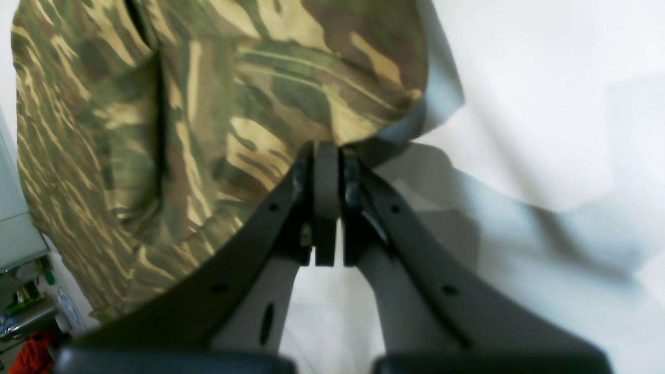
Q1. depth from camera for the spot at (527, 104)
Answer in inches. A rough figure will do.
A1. 3 in.

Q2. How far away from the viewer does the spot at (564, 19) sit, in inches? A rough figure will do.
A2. 3 in.

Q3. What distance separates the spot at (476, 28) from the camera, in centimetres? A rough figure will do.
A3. 9 cm.

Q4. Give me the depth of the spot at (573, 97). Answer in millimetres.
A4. 82 mm.

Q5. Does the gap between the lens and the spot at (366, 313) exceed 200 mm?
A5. No.

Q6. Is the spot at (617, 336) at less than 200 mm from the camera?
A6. Yes.

